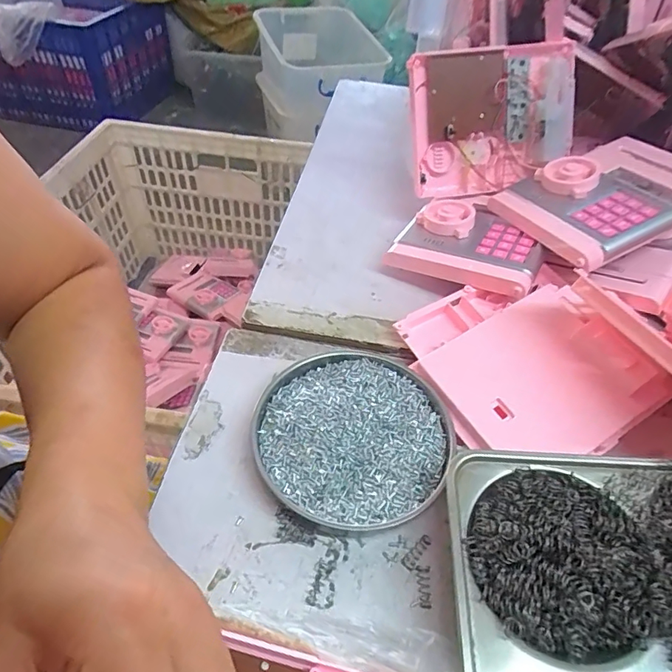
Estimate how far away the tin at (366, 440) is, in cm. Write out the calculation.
Endpoints: (252, 440), (456, 441)
Actual span ≈ 14.3 cm
Apparent span = √((456 − 252)² + (441 − 440)²) = 204 px
Focal length ≈ 490 px
Distance = focal length × actual span / apparent span = 490 × 14.3 / 204 = 34.3 cm
